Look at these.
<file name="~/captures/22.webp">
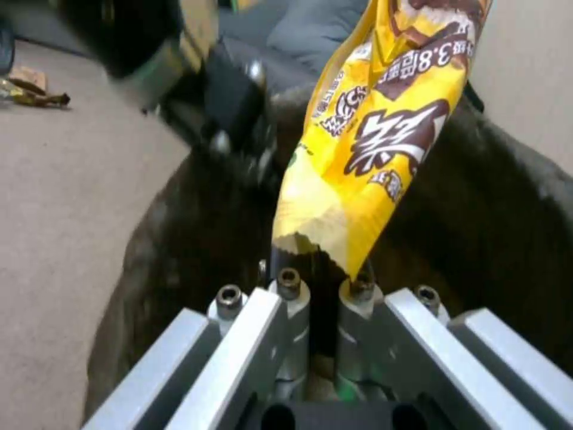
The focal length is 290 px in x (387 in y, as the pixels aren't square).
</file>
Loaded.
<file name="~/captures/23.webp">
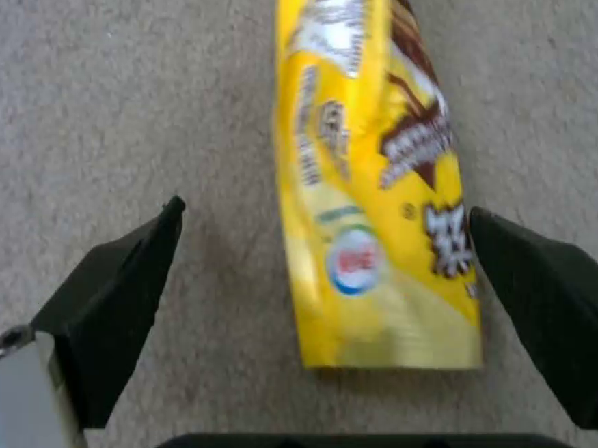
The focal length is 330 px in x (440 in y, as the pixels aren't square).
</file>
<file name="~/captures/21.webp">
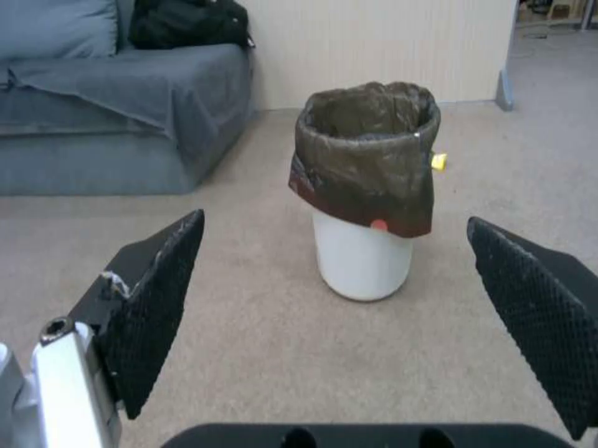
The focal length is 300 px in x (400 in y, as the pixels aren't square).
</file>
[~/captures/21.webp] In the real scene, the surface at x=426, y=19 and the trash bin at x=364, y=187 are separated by 1211 mm, point to point.
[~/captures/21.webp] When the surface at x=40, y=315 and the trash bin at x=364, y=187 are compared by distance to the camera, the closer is the trash bin at x=364, y=187.
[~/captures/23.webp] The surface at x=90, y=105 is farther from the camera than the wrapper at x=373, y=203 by 42 mm.
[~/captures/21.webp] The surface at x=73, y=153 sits 1004 mm from the camera.
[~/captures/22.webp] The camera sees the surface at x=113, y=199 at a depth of 639 mm.
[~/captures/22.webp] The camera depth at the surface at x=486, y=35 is 1002 mm.
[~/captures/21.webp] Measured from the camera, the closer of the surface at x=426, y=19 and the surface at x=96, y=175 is the surface at x=96, y=175.
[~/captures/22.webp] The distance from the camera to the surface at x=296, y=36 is 1380 mm.
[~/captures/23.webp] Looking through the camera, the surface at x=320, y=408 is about 121 mm away.
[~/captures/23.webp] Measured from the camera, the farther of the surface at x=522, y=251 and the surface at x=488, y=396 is the surface at x=488, y=396.
